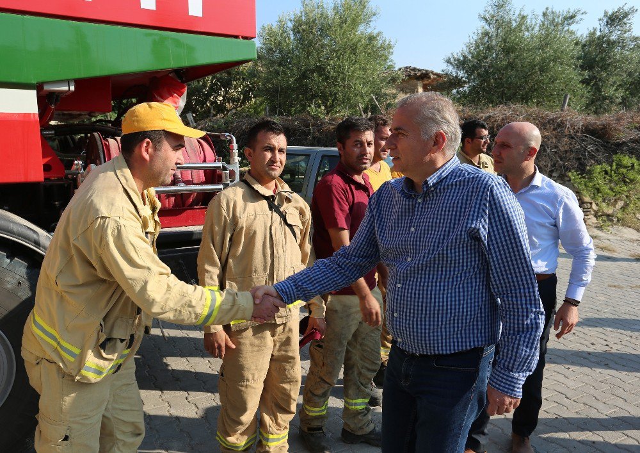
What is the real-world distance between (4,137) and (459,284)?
2.49m

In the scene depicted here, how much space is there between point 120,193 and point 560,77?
2076 centimetres

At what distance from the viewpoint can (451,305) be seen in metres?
1.98

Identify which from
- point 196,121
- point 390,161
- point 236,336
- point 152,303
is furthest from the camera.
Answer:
point 196,121

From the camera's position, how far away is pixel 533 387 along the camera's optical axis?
3.30 meters

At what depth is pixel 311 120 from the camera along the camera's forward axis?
45.1 feet

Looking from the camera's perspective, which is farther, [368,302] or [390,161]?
[390,161]

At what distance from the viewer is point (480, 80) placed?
20719mm

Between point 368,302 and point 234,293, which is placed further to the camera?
point 368,302

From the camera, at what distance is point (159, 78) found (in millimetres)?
3717

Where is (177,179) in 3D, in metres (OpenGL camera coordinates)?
(-0.95, 0.31, -3.52)

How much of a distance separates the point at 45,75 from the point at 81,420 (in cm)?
185

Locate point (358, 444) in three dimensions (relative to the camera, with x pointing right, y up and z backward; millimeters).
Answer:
(255, -1436, -3463)

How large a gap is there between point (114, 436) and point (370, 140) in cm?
231

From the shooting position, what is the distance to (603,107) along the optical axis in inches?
902

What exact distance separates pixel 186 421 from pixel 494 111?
1095cm

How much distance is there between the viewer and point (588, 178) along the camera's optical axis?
1220 cm

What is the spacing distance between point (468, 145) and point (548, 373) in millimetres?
2291

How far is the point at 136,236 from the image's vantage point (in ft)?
6.77

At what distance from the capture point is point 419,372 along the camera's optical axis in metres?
2.05

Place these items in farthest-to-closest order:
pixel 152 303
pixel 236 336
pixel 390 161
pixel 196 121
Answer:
1. pixel 196 121
2. pixel 390 161
3. pixel 236 336
4. pixel 152 303

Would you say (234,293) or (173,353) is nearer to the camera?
(234,293)

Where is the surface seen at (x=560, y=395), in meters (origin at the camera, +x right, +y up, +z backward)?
(1.93, -1.36, -4.22)
